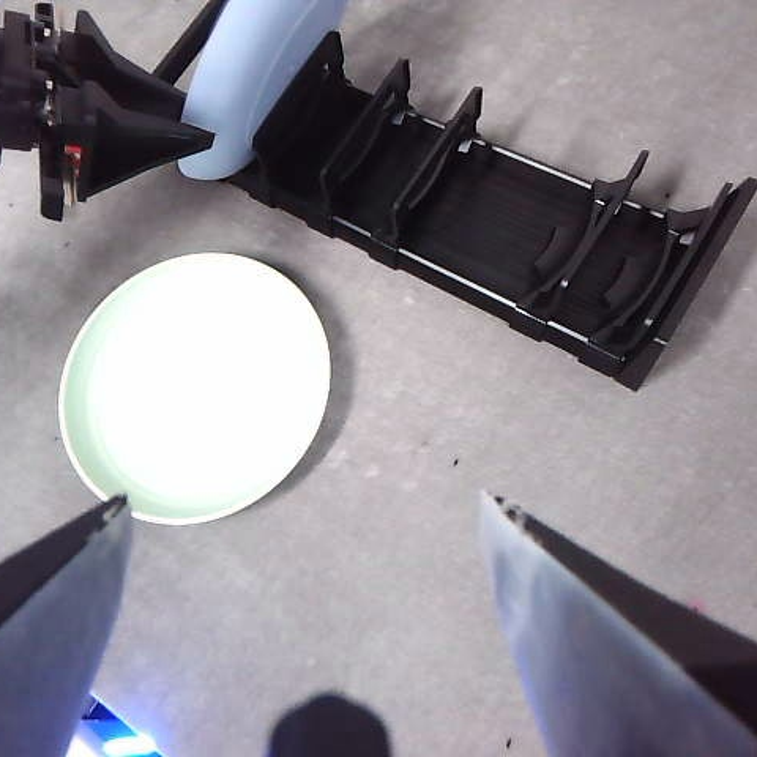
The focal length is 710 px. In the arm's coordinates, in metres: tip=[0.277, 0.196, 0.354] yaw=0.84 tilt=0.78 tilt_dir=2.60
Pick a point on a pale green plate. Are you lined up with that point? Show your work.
Pale green plate: pixel (197, 388)
Going straight down, the gripper lands at: (414, 623)
Error right in the image ≈ -0.151 m
Error up in the image ≈ 0.163 m
Image right, in the arm's axes = (cos(yaw), sin(yaw)) = (cos(0.84), sin(0.84)) = (0.667, 0.745)
Image up, in the arm's axes = (-sin(yaw), cos(yaw)) = (-0.745, 0.667)
Move = error right · image right + error up · image up = -0.151 · (0.667, 0.745) + 0.163 · (-0.745, 0.667) = (-0.222, -0.004) m
Target = tip + move = (0.277, 0.196) + (-0.222, -0.004) = (0.055, 0.192) m
Distance to move = √((-0.222)² + (-0.004)²) = 0.222 m
Lined up (within 0.02 m)? 0.222 ≥ 0.02, so no
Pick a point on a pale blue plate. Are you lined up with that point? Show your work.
Pale blue plate: pixel (251, 71)
Going straight down, the gripper lands at: (414, 623)
Error right in the image ≈ -0.078 m
Error up in the image ≈ 0.307 m
Image right, in the arm's axes = (cos(yaw), sin(yaw)) = (cos(0.84), sin(0.84)) = (0.667, 0.745)
Image up, in the arm's axes = (-sin(yaw), cos(yaw)) = (-0.745, 0.667)
Move = error right · image right + error up · image up = -0.078 · (0.667, 0.745) + 0.307 · (-0.745, 0.667) = (-0.281, 0.147) m
Target = tip + move = (0.277, 0.196) + (-0.281, 0.147) = (-0.004, 0.343) m
Distance to move = √((-0.281)² + 0.147²) = 0.317 m
Lined up (within 0.02 m)? 0.317 ≥ 0.02, so no
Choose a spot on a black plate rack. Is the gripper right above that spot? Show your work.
Black plate rack: pixel (514, 196)
Going straight down, the gripper lands at: (414, 623)
Error right in the image ≈ 0.085 m
Error up in the image ≈ 0.289 m
Image right, in the arm's axes = (cos(yaw), sin(yaw)) = (cos(0.84), sin(0.84)) = (0.667, 0.745)
Image up, in the arm's axes = (-sin(yaw), cos(yaw)) = (-0.745, 0.667)
Move = error right · image right + error up · image up = 0.085 · (0.667, 0.745) + 0.289 · (-0.745, 0.667) = (-0.159, 0.256) m
Target = tip + move = (0.277, 0.196) + (-0.159, 0.256) = (0.118, 0.452) m
Distance to move = √((-0.159)² + 0.256²) = 0.301 m
Lined up (within 0.02 m)? 0.301 ≥ 0.02, so no
